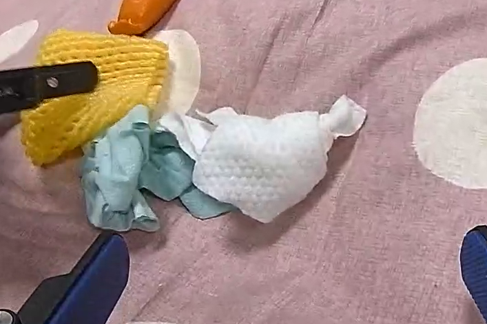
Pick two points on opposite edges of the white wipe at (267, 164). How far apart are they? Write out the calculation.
Actual size ≈ 4.6 cm
Endpoints: (263, 118), (273, 219)
Size in pixels = sqrt((273 - 263)^2 + (219 - 118)^2) = 101 px
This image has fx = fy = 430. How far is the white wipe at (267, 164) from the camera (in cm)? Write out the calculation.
Distance = focal length * actual size / size in pixels = 430 * 4.6 / 101 = 19.6 cm
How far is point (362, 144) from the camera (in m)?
0.191
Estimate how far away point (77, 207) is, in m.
0.206
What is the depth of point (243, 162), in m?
0.181
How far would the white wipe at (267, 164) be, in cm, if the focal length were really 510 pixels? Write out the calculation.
Distance = focal length * actual size / size in pixels = 510 * 4.6 / 101 = 23.2 cm
